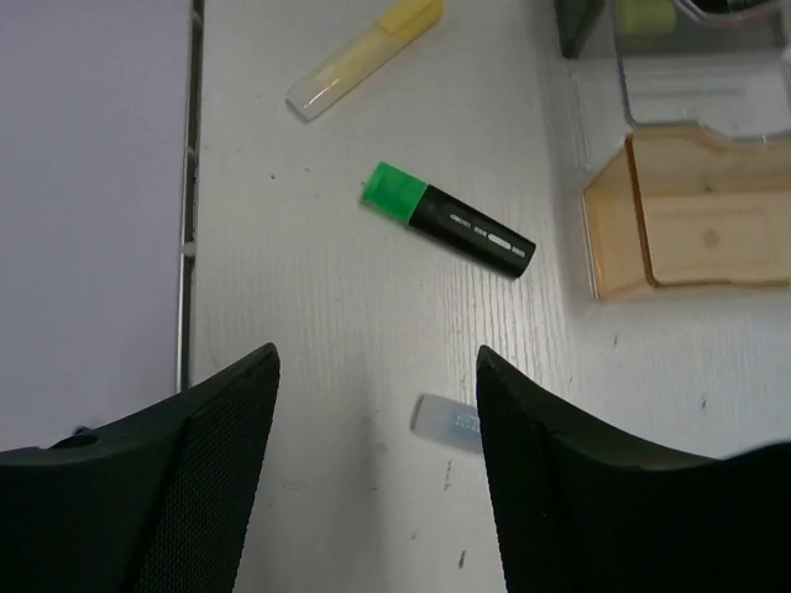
the green cap at (393, 192) offset from gripper (L/R) - Right: 4 mm.
the yellow-capped highlighter at (359, 68) forward separation from the fingertips along the gripper's pointing direction - 223 mm.
the yellow-capped highlighter at (359, 68) left/right of gripper - Left.
forward fingertip travel left to the green cap at (393, 192) - 146 mm.
